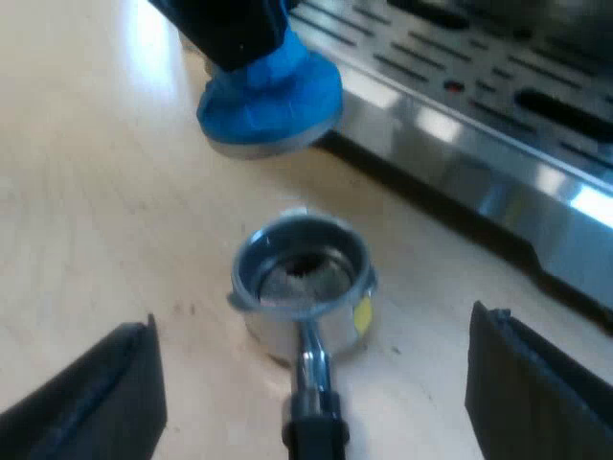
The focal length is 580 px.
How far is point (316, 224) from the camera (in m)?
0.266
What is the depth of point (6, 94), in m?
0.399
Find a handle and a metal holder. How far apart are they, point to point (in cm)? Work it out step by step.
Handle: pixel (320, 436), depth ~ 21.4 cm
Metal holder: pixel (303, 333), depth ~ 23.2 cm
Gap across the image ~ 3.5 cm
Depth gap = 23.2 - 21.4 = 1.8 cm
Straight-line distance = sqrt(gap across the image**2 + depth gap**2) = sqrt(3.5**2 + 1.8**2) = 3.9 cm
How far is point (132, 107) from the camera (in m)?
0.388
